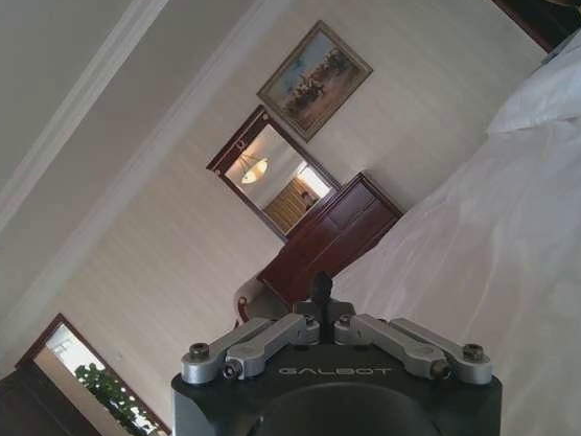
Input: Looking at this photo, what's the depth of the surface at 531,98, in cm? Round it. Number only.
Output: 99
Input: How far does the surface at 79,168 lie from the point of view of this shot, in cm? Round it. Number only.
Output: 331
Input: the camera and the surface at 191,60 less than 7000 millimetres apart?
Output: Yes
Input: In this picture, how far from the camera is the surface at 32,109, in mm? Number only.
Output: 2618
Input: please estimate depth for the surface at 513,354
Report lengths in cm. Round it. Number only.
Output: 34
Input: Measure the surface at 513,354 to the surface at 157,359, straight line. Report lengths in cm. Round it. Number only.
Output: 434
